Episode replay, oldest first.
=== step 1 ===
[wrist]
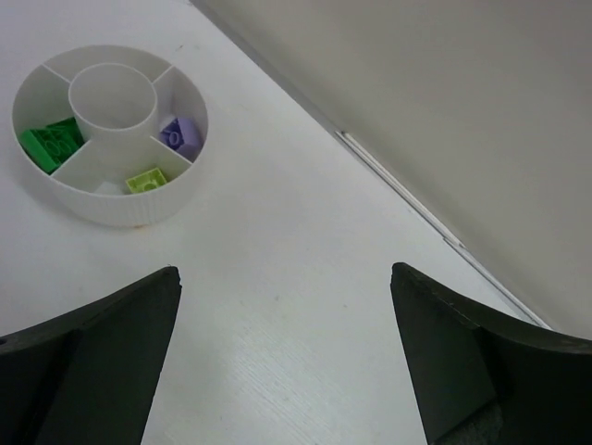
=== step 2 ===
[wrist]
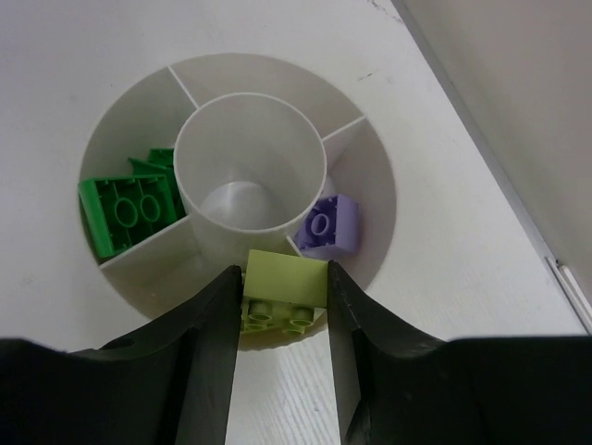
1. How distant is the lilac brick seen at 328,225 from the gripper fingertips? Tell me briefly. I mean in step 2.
0.069 metres.
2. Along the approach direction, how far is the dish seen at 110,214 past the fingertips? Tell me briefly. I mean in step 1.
Close to 0.125 metres.
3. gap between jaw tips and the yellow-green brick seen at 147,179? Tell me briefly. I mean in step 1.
Close to 0.227 metres.
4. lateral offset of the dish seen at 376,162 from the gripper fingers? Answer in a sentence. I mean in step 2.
I'd say 0.048 metres right.
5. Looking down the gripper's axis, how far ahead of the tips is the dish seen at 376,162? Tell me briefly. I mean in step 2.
0.071 metres in the pointing direction.
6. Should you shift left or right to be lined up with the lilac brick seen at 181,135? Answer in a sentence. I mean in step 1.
I'm going with left.
